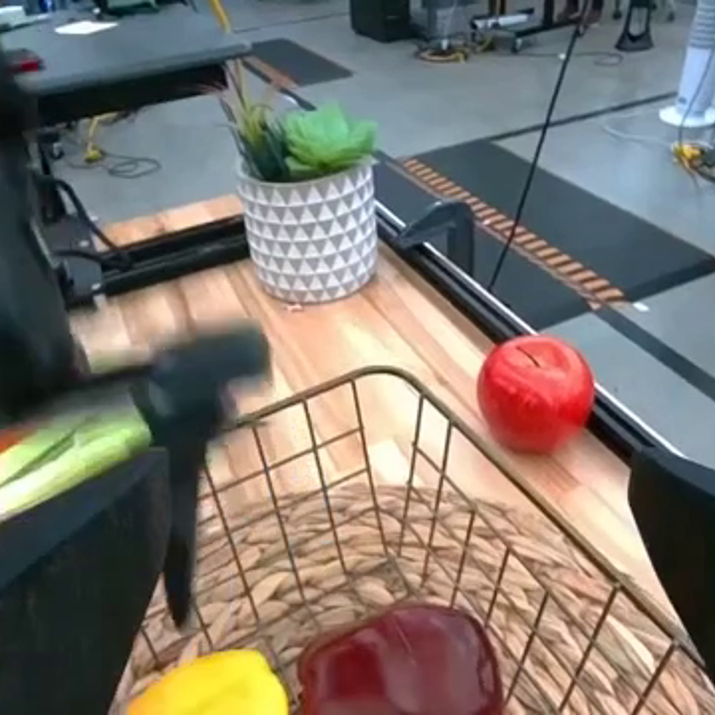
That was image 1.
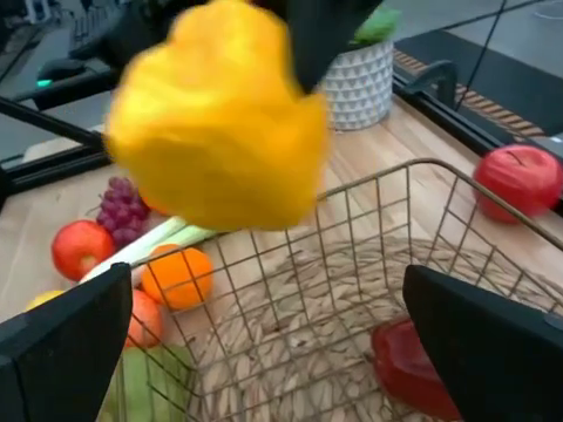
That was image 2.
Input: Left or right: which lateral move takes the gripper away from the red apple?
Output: Right.
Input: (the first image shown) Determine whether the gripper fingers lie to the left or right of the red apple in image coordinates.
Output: Left.
